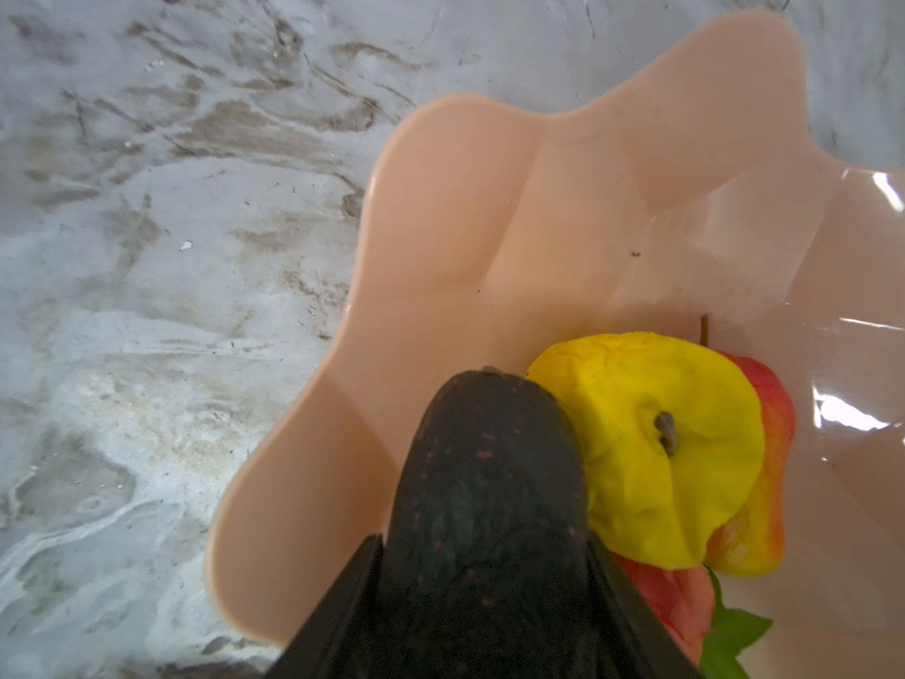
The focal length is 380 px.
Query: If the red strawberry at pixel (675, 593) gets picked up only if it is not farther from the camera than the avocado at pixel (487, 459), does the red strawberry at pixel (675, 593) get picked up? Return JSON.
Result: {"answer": "no"}
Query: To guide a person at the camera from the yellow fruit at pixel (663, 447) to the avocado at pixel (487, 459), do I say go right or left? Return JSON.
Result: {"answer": "left"}
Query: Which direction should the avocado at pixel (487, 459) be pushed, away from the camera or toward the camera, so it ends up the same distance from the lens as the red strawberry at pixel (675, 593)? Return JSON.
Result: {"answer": "away from the camera"}
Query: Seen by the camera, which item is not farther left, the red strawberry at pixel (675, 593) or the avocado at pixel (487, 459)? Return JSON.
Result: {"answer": "the red strawberry"}
